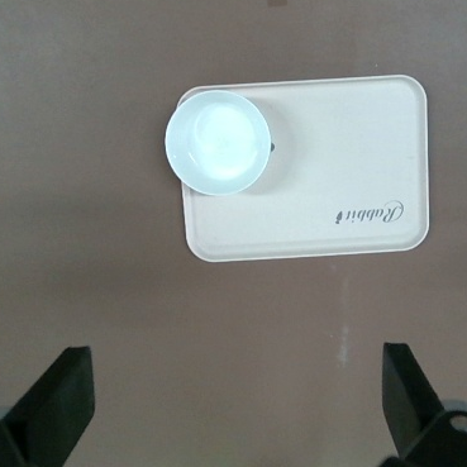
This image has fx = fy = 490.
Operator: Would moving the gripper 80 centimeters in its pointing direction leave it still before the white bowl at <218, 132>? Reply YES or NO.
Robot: NO
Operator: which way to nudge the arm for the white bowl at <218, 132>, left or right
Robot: left
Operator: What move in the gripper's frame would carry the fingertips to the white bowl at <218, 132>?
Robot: 5.4 centimeters left, 6.8 centimeters up, 43.2 centimeters forward
